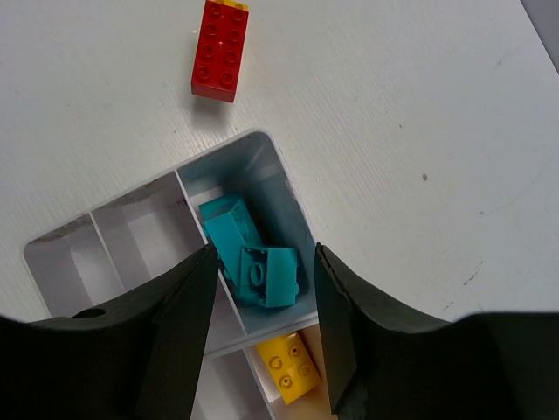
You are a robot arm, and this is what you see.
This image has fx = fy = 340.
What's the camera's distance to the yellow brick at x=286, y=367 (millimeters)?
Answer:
Roughly 248 mm from the viewpoint.
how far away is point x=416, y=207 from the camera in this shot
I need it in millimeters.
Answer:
Its depth is about 332 mm.
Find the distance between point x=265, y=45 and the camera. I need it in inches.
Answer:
12.2 in or so.
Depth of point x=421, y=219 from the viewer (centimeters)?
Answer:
It's 33.2 cm away.
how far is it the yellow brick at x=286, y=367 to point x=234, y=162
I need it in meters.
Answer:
Straight line: 0.152 m.
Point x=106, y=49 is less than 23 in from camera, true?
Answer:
Yes.
